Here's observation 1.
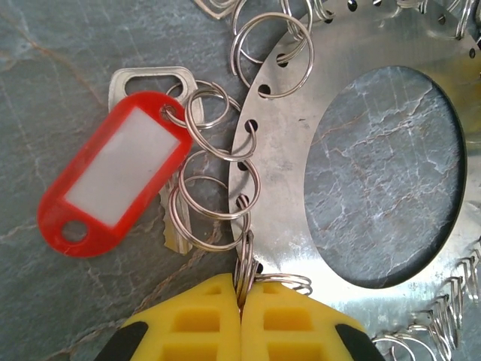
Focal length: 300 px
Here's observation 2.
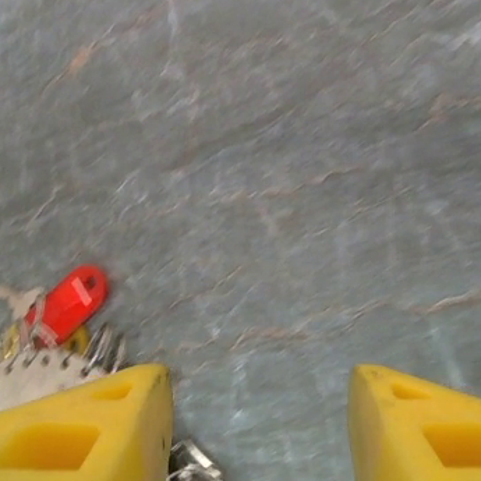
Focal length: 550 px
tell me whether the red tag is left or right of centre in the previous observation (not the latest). left
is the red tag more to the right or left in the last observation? left
